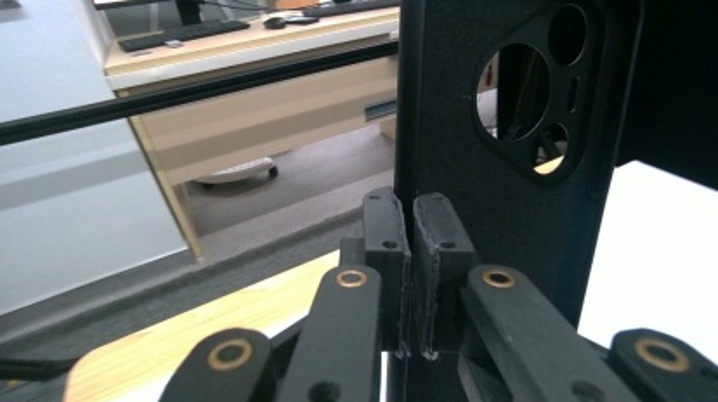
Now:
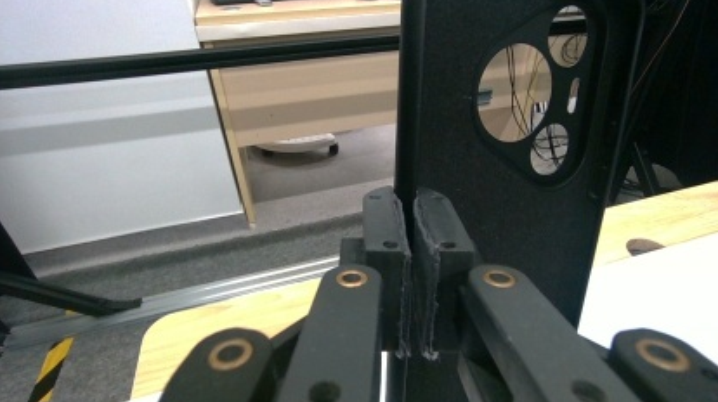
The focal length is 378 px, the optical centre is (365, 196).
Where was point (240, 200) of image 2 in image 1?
[182, 236]
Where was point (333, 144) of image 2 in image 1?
[272, 167]
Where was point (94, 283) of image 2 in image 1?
[37, 348]
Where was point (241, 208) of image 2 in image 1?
[186, 245]
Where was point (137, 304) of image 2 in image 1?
hidden
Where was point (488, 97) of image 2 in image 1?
hidden
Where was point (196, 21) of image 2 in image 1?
[107, 71]
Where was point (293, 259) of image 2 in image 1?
[244, 284]
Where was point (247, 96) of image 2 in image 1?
[171, 135]
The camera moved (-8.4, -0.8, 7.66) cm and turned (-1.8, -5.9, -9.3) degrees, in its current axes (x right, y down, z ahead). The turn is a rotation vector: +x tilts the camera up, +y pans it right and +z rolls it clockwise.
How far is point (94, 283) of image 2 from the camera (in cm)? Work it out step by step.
Same point in image 1: (37, 348)
Lens distortion: small
Without the rotation = (37, 348) rotated by (1.8, 5.9, 9.3) degrees = (85, 276)
Parallax in x = 85 - 94 = -9 px, too small to triangulate
Depth by eye ≈ 122.3 cm
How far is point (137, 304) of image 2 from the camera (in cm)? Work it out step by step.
Same point in image 1: hidden, so can't triangulate
Depth by eye ≈ 114.6 cm
